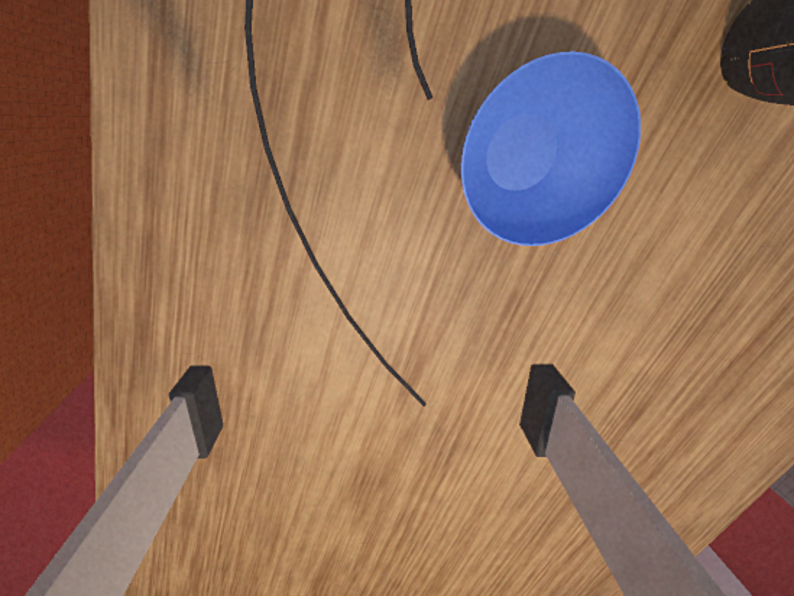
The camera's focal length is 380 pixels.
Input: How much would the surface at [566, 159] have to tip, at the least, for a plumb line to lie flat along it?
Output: about 46 deg
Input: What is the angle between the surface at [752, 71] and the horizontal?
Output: about 82 deg
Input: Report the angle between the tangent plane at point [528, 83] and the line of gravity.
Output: about 36 deg
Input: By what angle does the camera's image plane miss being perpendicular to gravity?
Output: about 26 deg
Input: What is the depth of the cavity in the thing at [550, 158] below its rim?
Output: about 4.3 cm
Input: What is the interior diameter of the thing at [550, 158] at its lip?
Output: about 11.3 cm
